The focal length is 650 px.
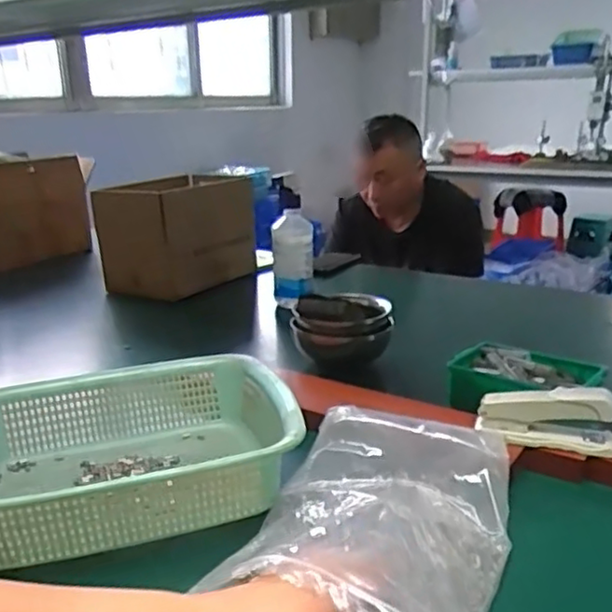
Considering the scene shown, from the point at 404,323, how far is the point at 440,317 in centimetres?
8.4

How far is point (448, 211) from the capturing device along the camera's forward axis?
74.30 inches

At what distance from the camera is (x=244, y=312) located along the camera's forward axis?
1.226 meters

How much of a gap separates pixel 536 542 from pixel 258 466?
0.285 meters

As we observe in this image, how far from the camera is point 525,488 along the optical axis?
1.979ft

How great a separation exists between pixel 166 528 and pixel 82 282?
1.015 m

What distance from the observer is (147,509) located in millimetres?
477

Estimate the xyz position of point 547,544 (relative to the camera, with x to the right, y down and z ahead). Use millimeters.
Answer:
(222, 220, 590)

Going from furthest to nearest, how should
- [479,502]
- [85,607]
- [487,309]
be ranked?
[487,309], [479,502], [85,607]

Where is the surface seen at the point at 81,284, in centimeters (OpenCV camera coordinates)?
(-47.4, -4.2, 138.1)

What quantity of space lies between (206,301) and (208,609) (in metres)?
0.919

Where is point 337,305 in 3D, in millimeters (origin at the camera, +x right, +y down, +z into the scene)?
(39, 2, 820)

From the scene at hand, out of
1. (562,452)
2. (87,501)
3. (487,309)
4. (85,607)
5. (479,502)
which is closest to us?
(85,607)

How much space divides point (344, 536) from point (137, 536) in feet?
0.545

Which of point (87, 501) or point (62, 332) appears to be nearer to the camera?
point (87, 501)

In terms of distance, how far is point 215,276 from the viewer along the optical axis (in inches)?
50.75

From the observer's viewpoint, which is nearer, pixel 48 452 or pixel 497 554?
pixel 497 554

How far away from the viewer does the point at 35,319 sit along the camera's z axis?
1.186 m

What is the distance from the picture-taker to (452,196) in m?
1.851

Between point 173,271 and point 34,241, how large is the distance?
1.750ft

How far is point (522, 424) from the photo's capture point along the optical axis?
2.027 feet

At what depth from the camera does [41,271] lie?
150.9cm

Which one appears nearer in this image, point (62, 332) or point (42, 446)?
point (42, 446)
